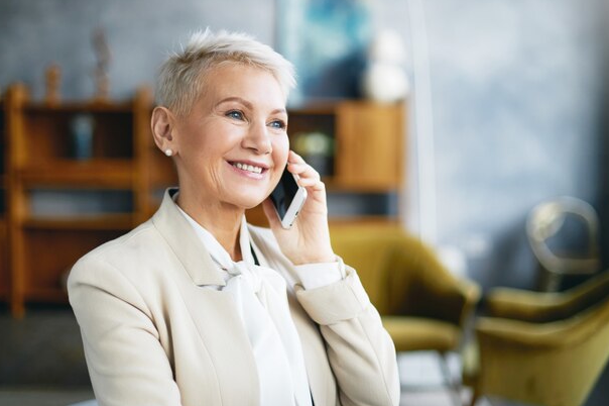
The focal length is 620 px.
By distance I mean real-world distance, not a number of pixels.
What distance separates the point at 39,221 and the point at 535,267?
356cm

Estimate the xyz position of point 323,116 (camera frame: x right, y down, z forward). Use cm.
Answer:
(14, -62, 449)

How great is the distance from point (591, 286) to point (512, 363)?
57 cm

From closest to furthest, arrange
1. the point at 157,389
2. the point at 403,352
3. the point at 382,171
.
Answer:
the point at 157,389
the point at 403,352
the point at 382,171

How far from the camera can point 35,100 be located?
4.56 meters

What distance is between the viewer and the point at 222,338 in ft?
2.70

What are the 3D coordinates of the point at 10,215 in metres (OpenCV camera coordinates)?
(-2.05, 0.09, 4.33)

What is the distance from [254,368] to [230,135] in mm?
307

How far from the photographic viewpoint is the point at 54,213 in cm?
465

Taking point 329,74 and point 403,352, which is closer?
point 403,352

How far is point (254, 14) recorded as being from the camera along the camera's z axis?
455cm

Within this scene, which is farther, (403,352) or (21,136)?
(21,136)

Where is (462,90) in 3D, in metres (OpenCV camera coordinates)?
(1.15, -0.82, 4.53)

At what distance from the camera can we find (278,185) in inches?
37.4

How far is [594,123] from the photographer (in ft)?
14.8

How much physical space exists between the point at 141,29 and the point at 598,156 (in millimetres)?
3458

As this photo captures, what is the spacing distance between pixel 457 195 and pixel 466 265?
20.2 inches

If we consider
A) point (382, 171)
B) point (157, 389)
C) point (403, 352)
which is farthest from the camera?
point (382, 171)

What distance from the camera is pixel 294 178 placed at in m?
0.91

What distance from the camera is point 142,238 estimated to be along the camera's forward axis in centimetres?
86

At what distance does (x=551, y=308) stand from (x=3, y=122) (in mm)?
3830

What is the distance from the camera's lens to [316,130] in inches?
176
